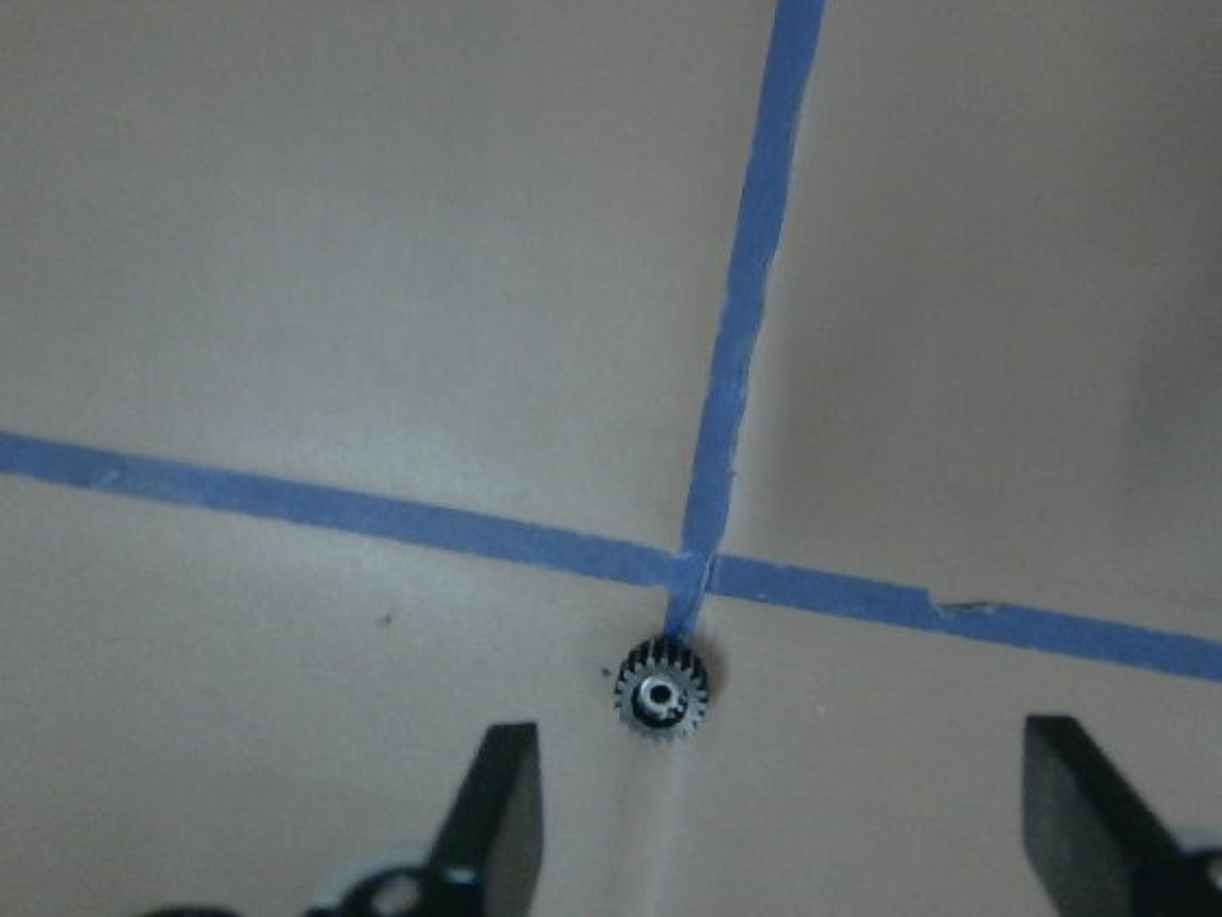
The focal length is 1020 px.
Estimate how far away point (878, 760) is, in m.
0.244
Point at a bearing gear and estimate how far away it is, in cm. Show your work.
Position in the image: (662, 682)
Opposite edges: (661, 638), (661, 736)
Span in pixels = 736 - 638 = 98 px
True span: about 2.4 cm
Depth = focal length * true span / span in pixels = 1020 * 2.4 / 98 = 25.0 cm
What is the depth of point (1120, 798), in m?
0.119
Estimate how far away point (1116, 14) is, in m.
0.217
